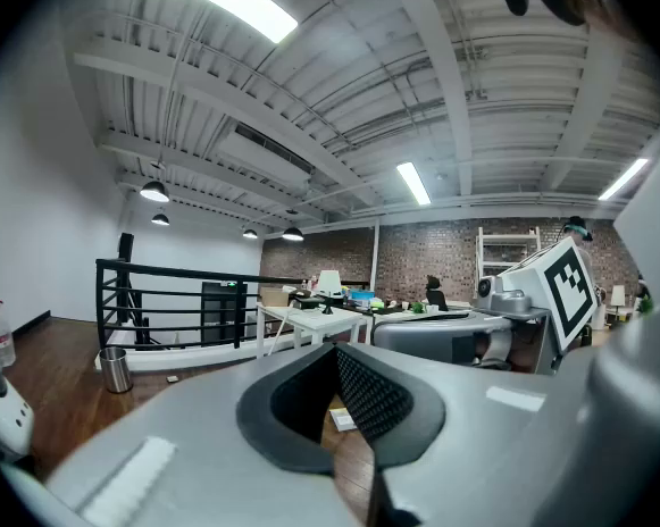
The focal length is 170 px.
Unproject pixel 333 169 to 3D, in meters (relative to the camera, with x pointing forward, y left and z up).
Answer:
(2.531, -0.054, 1.499)

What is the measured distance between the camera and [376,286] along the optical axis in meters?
3.937

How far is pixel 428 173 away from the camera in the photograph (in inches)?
100.30

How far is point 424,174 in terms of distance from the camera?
260.9cm

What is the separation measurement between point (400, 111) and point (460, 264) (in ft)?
9.163

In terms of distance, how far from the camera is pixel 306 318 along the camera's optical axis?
1.187 m

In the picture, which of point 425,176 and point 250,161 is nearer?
point 250,161

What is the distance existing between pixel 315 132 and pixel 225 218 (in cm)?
553.7

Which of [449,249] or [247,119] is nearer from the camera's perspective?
[247,119]

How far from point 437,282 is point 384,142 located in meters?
2.130

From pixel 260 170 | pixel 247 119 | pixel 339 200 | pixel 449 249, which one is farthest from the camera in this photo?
pixel 339 200

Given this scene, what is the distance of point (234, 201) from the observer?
15.569ft

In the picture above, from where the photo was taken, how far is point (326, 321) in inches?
45.99

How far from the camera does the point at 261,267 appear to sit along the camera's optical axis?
7.412 metres

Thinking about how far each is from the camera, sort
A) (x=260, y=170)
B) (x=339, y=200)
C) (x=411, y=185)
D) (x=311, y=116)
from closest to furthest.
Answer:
(x=311, y=116)
(x=411, y=185)
(x=260, y=170)
(x=339, y=200)

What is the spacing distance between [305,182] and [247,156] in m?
1.073

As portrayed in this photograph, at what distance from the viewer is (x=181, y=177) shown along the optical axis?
3.124 meters

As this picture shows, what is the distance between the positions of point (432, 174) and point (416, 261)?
1759 millimetres

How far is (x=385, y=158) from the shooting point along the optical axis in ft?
7.939

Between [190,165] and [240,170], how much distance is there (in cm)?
99.6

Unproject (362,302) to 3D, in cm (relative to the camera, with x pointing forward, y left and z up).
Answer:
(185.6, -36.5, -43.6)

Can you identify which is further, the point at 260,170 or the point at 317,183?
the point at 317,183

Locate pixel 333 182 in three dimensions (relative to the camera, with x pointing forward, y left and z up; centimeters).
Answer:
(336.0, -7.0, 169.2)
